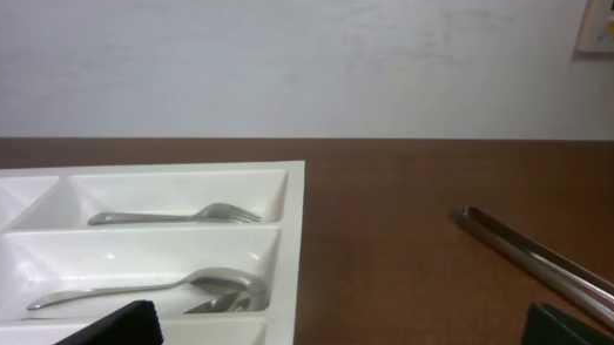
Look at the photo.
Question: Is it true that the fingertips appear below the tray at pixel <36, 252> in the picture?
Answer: yes

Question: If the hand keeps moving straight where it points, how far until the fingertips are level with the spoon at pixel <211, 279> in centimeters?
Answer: 19.2 cm

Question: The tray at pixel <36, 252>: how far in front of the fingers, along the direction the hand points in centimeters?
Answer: 20.3 cm

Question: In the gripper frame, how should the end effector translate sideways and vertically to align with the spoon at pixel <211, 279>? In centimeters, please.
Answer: 11.0 cm left, 14.5 cm down

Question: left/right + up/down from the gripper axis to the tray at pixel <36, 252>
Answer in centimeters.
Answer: 26.6 cm left, 12.5 cm down

